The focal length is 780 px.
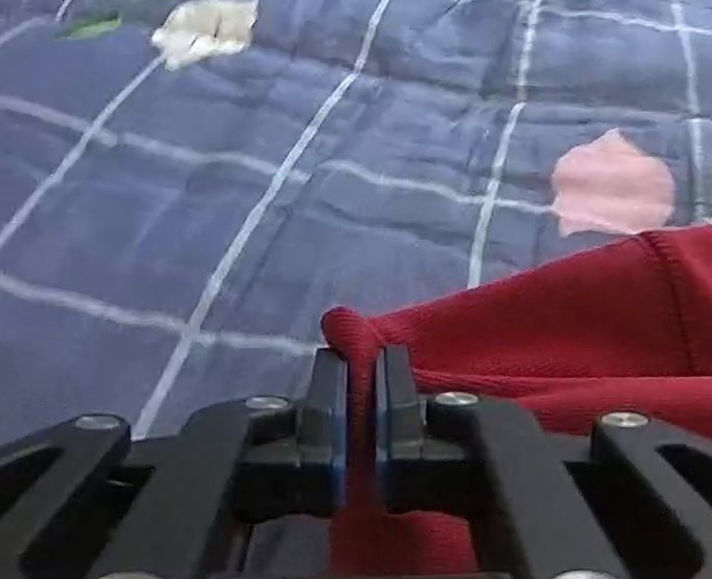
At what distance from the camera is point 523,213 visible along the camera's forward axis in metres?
0.231

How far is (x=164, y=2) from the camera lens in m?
0.304

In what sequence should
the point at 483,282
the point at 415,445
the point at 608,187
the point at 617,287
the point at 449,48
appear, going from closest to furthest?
the point at 415,445 < the point at 617,287 < the point at 483,282 < the point at 608,187 < the point at 449,48

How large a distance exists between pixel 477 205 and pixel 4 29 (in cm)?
20.6

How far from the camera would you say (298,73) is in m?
0.276

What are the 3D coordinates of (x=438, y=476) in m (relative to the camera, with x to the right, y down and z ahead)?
(0.011, 0.026, 0.104)

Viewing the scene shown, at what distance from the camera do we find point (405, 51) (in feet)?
0.957

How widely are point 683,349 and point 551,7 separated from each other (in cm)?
20.1

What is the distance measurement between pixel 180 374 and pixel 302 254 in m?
0.050

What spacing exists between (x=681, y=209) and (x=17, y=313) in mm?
200

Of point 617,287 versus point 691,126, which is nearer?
point 617,287

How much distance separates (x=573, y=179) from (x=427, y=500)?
16.4 centimetres

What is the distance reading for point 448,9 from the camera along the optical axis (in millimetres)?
315

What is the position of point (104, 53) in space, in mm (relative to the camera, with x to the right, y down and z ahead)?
(-96, -88, 275)

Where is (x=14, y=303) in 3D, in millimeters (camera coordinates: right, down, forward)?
(-90, 6, 193)

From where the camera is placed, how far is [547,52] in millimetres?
297

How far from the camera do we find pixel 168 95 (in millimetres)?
261

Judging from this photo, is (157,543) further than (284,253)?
No

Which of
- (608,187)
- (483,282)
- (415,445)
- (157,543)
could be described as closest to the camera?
(157,543)

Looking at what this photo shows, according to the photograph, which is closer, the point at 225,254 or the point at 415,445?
the point at 415,445

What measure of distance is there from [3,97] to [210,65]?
0.078 metres

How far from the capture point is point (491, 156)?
0.824 ft

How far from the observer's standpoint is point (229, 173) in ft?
0.772
